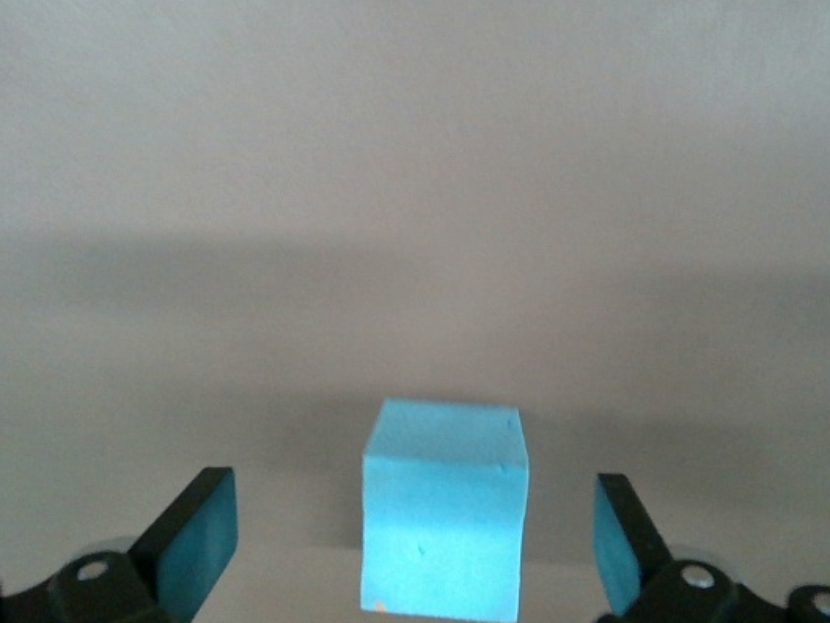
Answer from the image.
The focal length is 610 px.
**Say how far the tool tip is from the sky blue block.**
1.9 in

